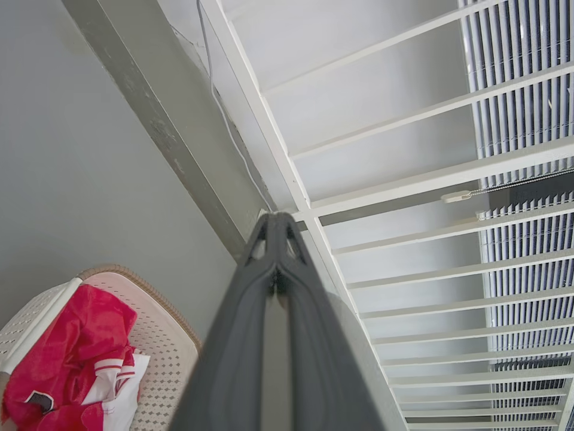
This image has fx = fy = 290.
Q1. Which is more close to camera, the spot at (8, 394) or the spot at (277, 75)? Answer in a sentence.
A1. Of the spot at (8, 394) and the spot at (277, 75), nearest the camera position is the spot at (8, 394).

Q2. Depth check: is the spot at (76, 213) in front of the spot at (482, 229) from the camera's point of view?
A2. Yes.

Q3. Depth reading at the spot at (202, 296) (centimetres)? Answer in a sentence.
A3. From the viewpoint of this photo, the spot at (202, 296) is 73.8 cm away.

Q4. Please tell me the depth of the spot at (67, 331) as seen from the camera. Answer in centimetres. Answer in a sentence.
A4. By my estimate, the spot at (67, 331) is 35.1 cm from the camera.

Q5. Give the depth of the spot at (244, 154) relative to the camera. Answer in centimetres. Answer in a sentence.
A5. The range from the camera to the spot at (244, 154) is 100.7 cm.

